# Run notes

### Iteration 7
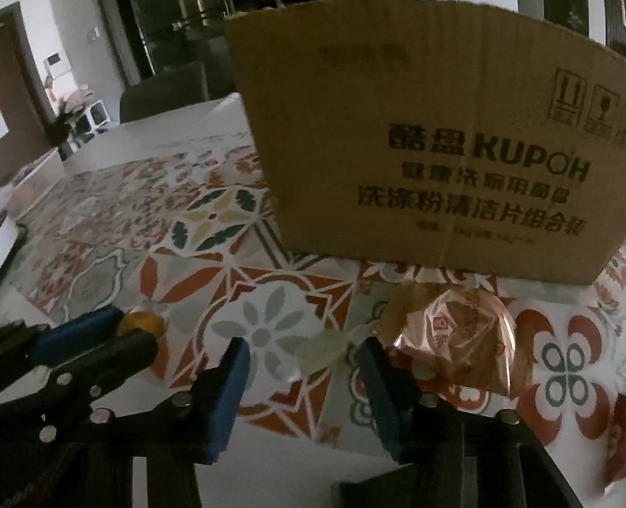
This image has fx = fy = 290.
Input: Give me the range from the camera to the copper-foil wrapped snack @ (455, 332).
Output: 10.7 centimeters
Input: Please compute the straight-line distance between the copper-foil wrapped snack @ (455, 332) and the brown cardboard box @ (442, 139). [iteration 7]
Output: 8.1 centimeters
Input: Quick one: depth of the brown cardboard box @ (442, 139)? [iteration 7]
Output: 10.8 centimeters

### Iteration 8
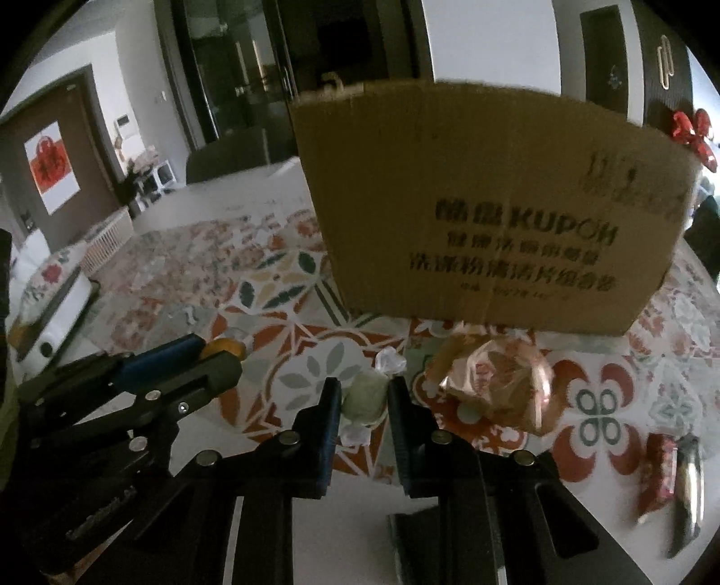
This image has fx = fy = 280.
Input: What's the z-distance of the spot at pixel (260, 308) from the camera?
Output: 23.3 centimeters
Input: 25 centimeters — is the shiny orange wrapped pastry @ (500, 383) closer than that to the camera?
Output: Yes

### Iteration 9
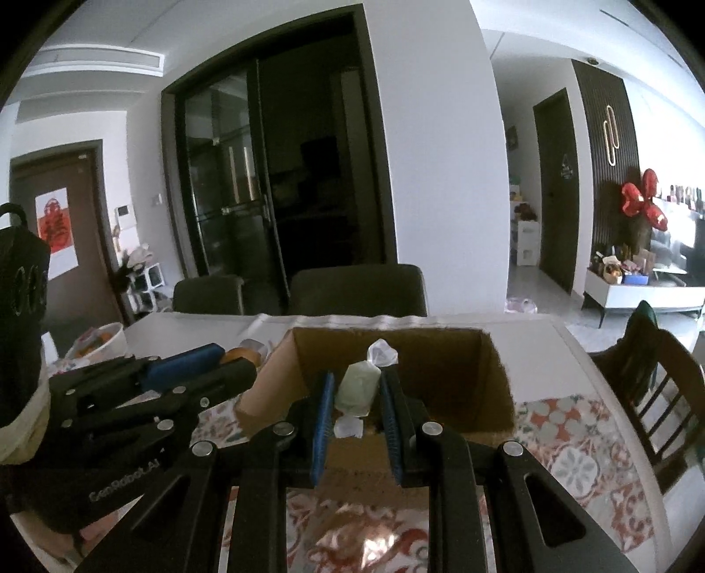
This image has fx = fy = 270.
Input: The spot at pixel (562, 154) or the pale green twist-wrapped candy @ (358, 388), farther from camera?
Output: The spot at pixel (562, 154)
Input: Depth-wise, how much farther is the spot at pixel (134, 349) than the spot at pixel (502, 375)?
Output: 43.0 centimeters
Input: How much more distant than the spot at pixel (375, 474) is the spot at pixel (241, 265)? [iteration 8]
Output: 16.1 centimeters

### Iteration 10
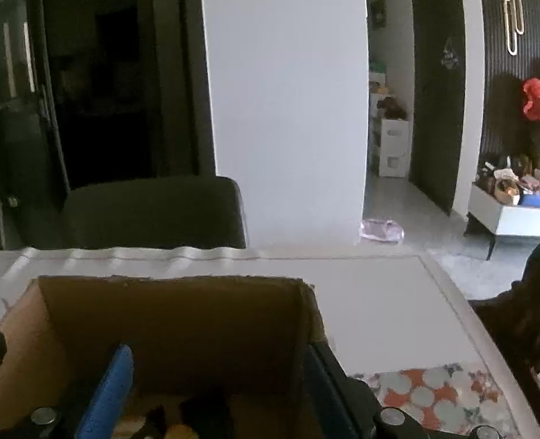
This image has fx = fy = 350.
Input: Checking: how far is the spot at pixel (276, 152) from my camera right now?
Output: 132.9 centimeters
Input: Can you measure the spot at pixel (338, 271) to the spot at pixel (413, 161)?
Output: 309.1 centimeters
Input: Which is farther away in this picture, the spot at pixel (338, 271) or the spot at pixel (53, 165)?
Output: The spot at pixel (53, 165)
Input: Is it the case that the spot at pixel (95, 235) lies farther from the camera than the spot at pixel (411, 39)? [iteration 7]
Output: Yes
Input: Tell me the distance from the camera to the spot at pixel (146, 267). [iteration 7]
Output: 21.5 centimeters

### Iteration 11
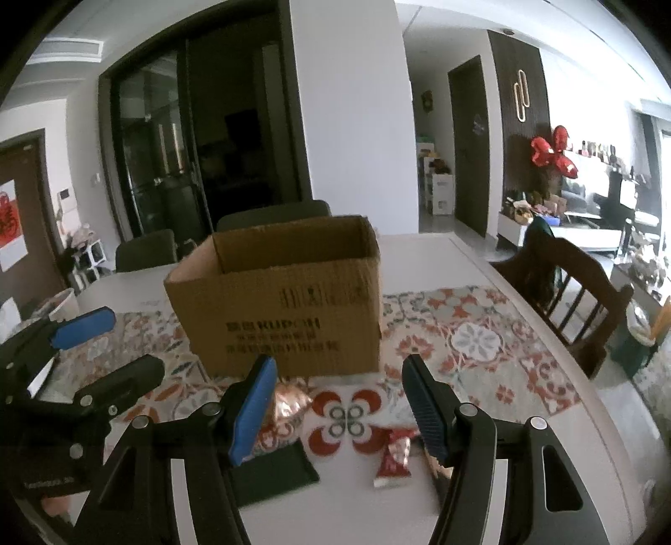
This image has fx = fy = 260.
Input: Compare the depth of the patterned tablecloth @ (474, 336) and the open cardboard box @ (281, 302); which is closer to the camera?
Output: The open cardboard box
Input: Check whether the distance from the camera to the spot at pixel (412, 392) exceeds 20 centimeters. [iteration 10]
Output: Yes
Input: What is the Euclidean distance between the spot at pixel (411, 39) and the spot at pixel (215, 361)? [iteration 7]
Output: 18.0 centimeters
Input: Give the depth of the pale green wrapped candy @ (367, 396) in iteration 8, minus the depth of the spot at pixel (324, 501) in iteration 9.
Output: -13.8 centimeters
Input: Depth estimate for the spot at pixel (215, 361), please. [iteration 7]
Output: 15.0 centimeters
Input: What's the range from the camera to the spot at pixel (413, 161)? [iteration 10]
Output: 325.7 centimeters
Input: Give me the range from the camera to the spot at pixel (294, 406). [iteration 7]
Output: 12.8 centimeters
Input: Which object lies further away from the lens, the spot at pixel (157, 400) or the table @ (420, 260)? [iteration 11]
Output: The table @ (420, 260)
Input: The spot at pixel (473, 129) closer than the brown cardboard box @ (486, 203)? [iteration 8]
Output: Yes
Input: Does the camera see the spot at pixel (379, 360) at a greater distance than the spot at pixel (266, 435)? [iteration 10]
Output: Yes
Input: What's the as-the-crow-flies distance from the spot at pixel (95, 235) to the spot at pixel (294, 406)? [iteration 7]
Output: 29.8 centimeters
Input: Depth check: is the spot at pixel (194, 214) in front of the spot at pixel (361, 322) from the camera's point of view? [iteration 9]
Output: No
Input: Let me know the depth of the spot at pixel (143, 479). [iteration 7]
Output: 10.0 centimeters
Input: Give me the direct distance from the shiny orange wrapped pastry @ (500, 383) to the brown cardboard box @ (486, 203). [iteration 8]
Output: 8.5 centimeters
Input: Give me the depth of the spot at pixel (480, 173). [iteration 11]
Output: 238.7 centimeters
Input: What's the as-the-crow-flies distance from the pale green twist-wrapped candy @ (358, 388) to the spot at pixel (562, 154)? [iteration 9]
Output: 323.7 centimeters
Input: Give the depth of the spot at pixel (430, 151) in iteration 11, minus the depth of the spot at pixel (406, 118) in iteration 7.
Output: 334.7 centimeters
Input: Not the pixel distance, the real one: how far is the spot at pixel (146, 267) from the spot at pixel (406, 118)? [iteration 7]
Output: 21.8 centimeters
